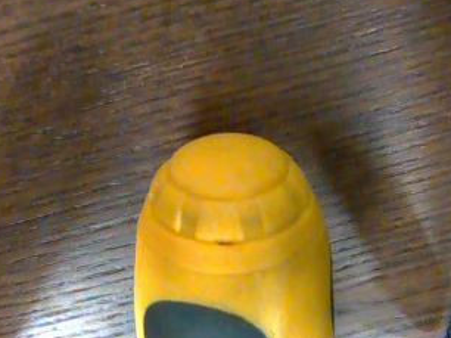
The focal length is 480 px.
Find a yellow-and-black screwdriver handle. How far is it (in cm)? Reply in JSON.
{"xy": [233, 300], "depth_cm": 5.8}
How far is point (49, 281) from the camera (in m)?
0.09
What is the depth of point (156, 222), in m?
0.06
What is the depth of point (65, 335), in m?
0.10
